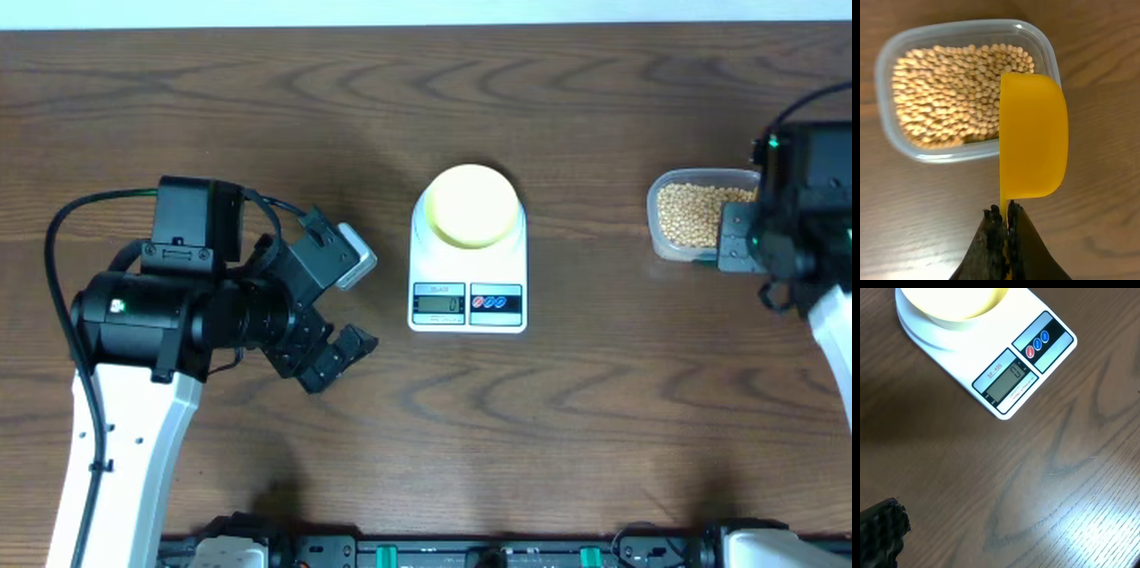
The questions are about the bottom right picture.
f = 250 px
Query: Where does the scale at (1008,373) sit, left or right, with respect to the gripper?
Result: left
